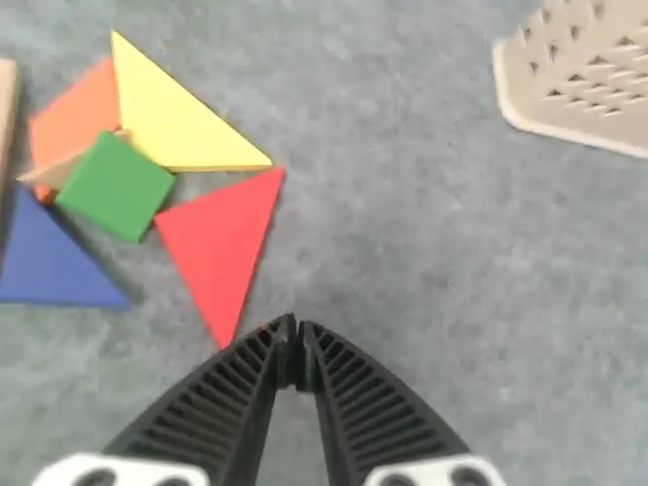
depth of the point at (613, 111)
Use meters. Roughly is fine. 0.27 meters from the camera.
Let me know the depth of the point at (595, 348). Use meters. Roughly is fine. Somewhere near 0.27 meters.
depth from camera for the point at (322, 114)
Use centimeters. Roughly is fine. About 25 centimeters.
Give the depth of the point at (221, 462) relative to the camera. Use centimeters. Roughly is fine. It's roughly 8 centimeters from the lens.
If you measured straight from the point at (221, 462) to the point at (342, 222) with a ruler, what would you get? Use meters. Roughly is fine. That's roughly 0.17 meters.
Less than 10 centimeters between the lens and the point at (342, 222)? Nope
